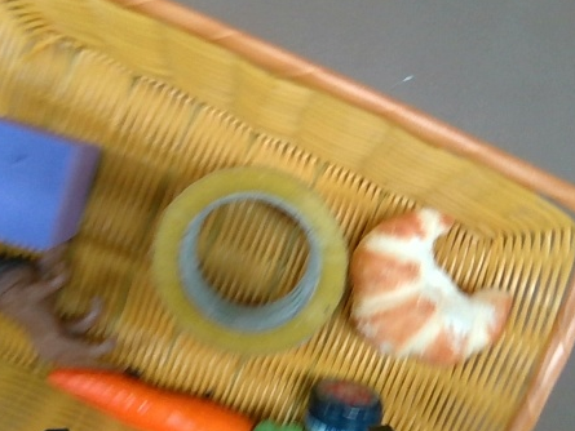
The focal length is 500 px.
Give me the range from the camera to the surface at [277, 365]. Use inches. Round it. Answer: 13 inches
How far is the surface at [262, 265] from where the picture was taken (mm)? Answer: 334 millimetres
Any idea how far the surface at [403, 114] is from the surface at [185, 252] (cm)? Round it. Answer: 14 centimetres
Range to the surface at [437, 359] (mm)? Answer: 295 millimetres
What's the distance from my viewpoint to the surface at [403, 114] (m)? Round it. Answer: 0.26 metres
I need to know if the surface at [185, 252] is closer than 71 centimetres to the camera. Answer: yes
